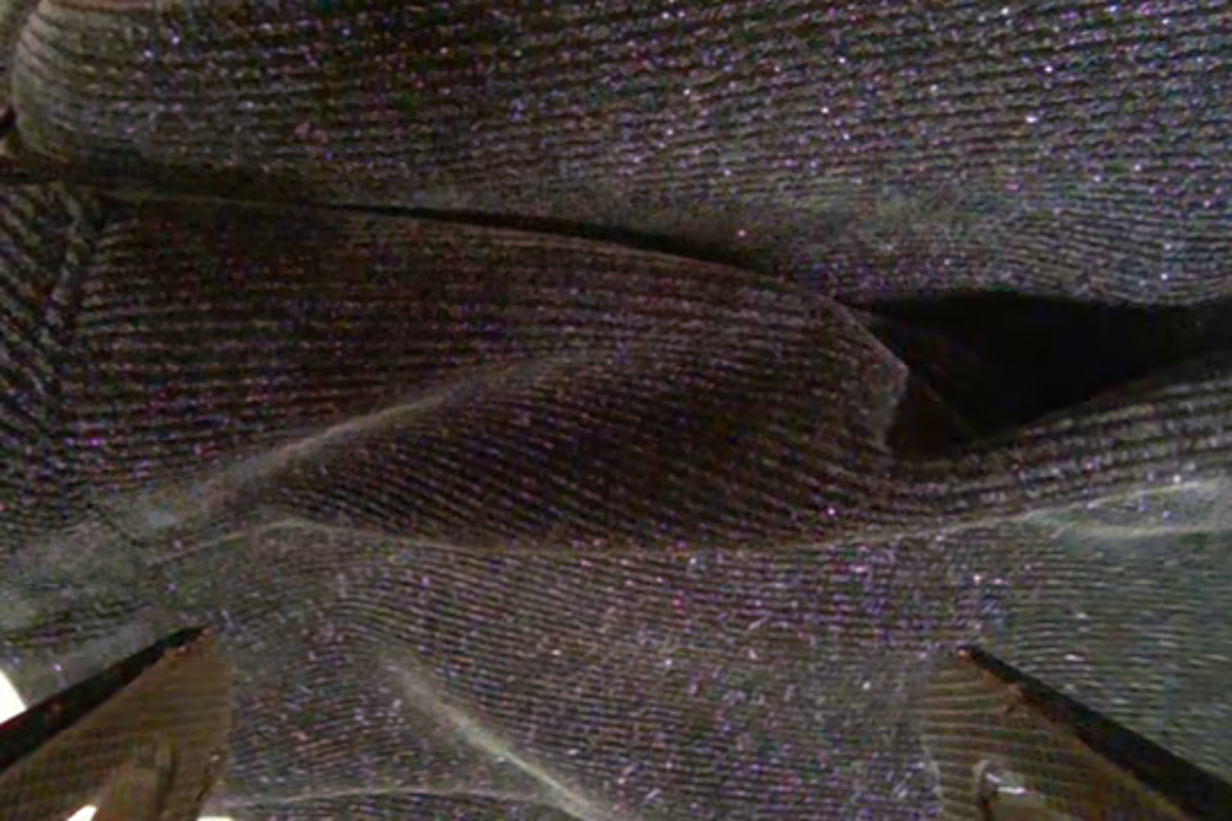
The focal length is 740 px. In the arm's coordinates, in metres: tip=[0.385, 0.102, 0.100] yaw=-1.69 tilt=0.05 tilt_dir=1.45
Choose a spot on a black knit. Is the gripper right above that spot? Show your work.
Black knit: pixel (580, 411)
Spot straight below the gripper: (589, 528)
Offset right in the image ≈ -0.001 m
Offset up in the image ≈ 0.023 m
Image right, in the arm's axes = (cos(yaw), sin(yaw)) = (cos(-1.69), sin(-1.69)) = (-0.119, -0.993)
Image up, in the arm's axes = (-sin(yaw), cos(yaw)) = (0.993, -0.119)
Move = offset right × image right + offset up × image up = -0.001 × (-0.119, -0.993) + 0.023 × (0.993, -0.119) = (0.023, -0.002) m
New position = tip + move = (0.385, 0.102) + (0.023, -0.002) = (0.408, 0.100) m
Distance to move = √(0.023² + (-0.002)²) = 0.023 m
Lined up (within 0.02 m)? 0.023 ≥ 0.02, so no
